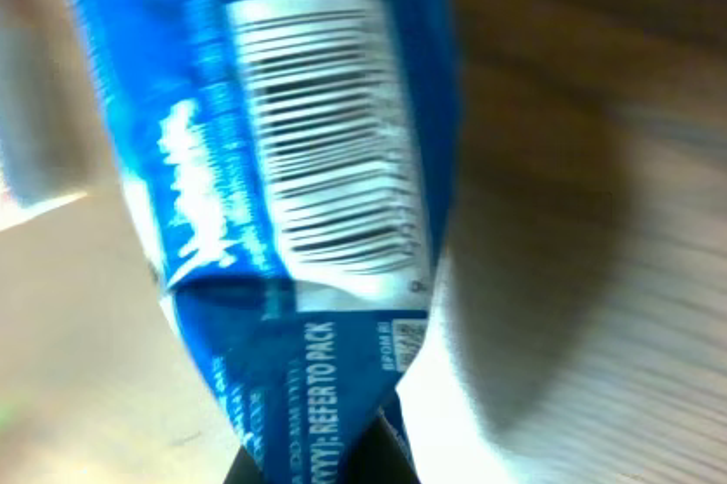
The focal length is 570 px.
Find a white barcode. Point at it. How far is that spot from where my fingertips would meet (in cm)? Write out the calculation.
Where the fingertips would meet: pixel (303, 435), depth: about 9.5 cm
White barcode: pixel (319, 70), depth: about 6.1 cm
Ahead = object depth - fingertip depth = 6.1 - 9.5 = -3.4 cm
Right of the fingertips: about 0.2 cm
Down from the fingertips: about -5.2 cm
Straight-line distance = sqrt(ahead^2 + right^2 + down^2) = sqrt((-3.4)^2 + 0.2^2 + (-5.2)^2) = 6.2 cm
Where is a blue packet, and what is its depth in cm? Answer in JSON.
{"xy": [265, 23], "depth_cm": 5.9}
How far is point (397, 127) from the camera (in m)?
0.062
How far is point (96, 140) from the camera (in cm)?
15.3
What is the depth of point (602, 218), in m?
0.105
